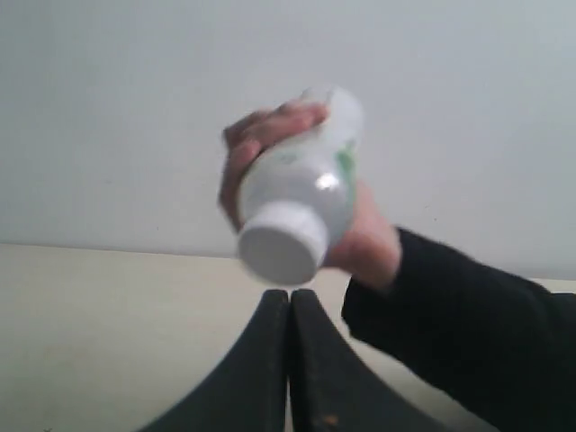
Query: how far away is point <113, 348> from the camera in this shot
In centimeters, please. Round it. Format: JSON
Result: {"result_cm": 52}
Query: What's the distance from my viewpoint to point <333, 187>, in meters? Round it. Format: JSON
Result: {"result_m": 0.19}
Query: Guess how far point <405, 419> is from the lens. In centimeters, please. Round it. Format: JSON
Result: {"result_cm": 6}
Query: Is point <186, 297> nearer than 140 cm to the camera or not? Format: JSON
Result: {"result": true}
